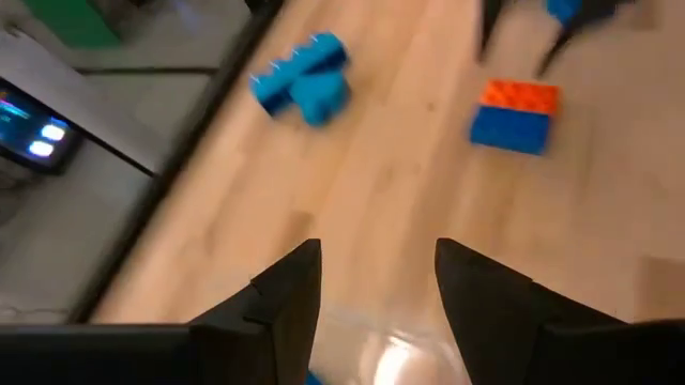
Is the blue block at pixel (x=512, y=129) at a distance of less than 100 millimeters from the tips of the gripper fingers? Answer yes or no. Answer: No
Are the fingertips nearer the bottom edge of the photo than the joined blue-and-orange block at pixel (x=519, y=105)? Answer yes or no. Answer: Yes
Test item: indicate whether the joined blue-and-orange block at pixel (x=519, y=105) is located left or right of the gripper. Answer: right
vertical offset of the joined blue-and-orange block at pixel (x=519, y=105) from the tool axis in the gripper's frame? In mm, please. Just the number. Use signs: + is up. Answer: +26
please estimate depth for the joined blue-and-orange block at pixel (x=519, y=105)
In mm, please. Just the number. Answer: 311
